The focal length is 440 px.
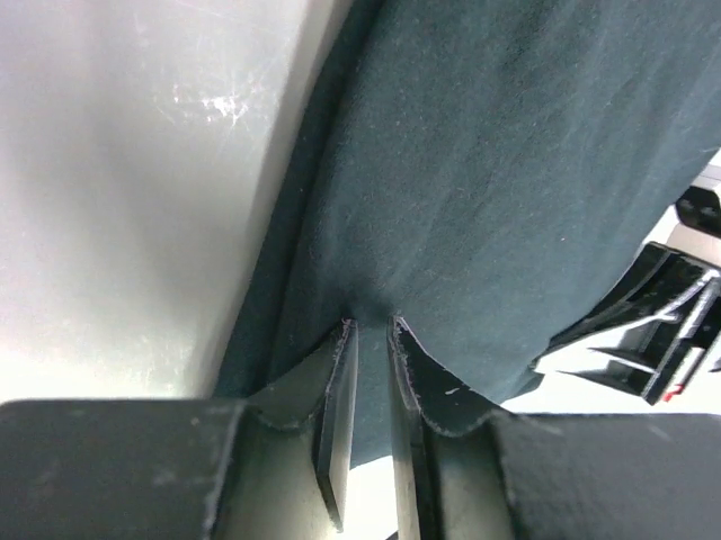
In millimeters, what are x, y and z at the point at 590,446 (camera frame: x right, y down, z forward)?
(16, 13, 32)

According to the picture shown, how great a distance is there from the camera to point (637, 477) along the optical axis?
31mm

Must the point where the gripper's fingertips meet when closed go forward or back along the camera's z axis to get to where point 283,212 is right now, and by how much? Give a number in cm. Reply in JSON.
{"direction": "back", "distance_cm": 4.4}

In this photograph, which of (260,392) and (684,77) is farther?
(684,77)

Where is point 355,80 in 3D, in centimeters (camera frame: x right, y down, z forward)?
(-0.2, -4.1, 9.4)

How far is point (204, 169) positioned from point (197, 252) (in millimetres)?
20

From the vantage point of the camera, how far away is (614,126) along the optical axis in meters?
0.172

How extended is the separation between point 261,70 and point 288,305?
0.061 m

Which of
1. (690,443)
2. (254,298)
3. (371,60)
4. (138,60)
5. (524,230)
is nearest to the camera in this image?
(690,443)

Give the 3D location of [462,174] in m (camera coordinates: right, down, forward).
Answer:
(0.029, -0.029, 0.134)

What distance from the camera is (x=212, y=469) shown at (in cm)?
3.2

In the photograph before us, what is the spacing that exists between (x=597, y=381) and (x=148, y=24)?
33.0 centimetres

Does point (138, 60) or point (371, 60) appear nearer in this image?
point (138, 60)

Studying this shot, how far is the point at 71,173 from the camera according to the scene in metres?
0.074

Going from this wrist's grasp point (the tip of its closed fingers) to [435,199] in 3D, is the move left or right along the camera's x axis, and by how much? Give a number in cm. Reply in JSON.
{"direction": "right", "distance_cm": 2.0}

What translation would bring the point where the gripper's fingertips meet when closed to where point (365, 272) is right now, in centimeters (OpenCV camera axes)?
(-0.1, -1.9, -1.6)

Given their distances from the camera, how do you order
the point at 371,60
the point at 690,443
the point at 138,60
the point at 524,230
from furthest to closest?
the point at 524,230 → the point at 371,60 → the point at 138,60 → the point at 690,443

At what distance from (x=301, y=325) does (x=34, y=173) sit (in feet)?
0.245

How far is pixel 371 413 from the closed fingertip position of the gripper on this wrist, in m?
0.050

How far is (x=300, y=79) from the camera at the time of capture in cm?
9.0

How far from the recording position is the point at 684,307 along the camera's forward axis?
0.281 m

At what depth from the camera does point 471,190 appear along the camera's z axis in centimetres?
14.1

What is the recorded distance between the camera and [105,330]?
0.096m

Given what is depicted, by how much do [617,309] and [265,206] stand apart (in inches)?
10.88

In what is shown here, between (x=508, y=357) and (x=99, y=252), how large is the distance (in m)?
0.223

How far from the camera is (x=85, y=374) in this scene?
9.9 cm

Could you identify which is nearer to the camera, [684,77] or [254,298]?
[254,298]
